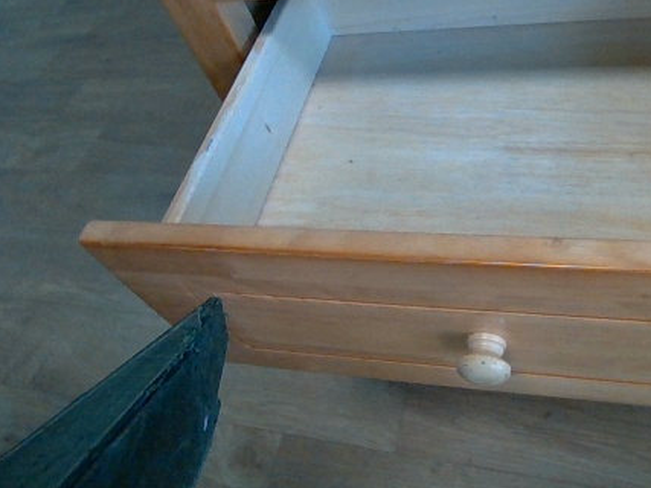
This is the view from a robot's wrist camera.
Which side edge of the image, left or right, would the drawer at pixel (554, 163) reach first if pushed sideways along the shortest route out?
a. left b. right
b.
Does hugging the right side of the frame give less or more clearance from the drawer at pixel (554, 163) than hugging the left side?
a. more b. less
b.
